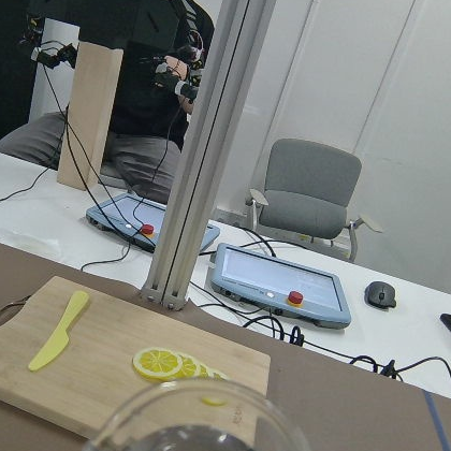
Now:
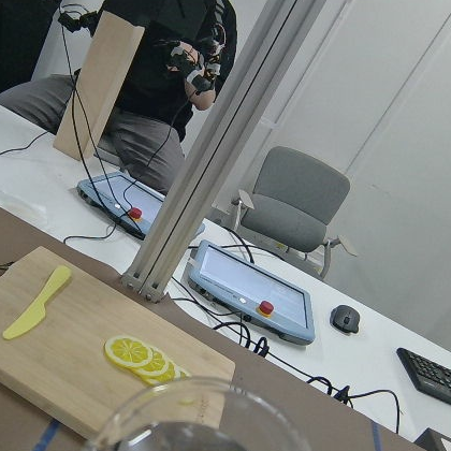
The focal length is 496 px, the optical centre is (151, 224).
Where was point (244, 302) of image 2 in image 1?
[272, 296]
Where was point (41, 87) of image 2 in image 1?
[35, 128]
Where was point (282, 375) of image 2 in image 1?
[322, 360]
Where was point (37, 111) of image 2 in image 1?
[35, 151]
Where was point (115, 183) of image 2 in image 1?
[122, 204]
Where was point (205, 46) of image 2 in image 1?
[185, 54]
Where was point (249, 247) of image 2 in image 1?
[269, 242]
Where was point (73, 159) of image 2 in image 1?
[78, 190]
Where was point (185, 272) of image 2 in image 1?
[207, 277]
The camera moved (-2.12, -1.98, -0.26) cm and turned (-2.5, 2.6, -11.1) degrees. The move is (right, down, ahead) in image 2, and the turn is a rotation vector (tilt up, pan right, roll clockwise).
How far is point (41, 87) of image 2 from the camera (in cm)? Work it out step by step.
In image 1: (35, 128)
Lens distortion: small
Without the rotation = (35, 128) rotated by (2.5, -2.6, 11.1) degrees = (33, 81)
Shift in x = 33 - 41 = -8 px, too small to triangulate
Estimated depth ≈ 161.4 cm
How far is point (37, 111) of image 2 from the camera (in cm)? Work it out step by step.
In image 1: (35, 151)
Lens distortion: small
Without the rotation = (35, 151) rotated by (2.5, -2.6, 11.1) degrees = (29, 104)
Shift in x = 29 - 37 = -8 px, too small to triangulate
Estimated depth ≈ 157.6 cm
